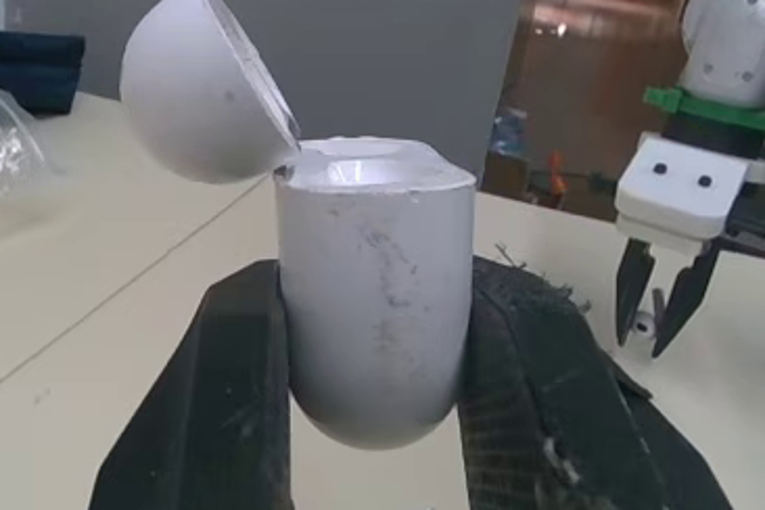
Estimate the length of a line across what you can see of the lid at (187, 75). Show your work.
True size ≈ 2.1 cm
Opposite edges: (151, 11), (245, 179)
Apparent size = √((245 − 151)² + (179 − 11)²) = 193 px
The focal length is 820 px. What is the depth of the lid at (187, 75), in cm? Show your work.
Depth = focal length × true size / apparent size = 820 × 2.1 / 193 = 8.9 cm
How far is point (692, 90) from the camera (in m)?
0.392
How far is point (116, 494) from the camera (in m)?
0.065
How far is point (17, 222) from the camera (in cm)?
48.2
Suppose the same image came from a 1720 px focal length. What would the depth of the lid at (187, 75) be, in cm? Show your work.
Depth = focal length × true size / apparent size = 1720 × 2.1 / 193 = 18.7 cm
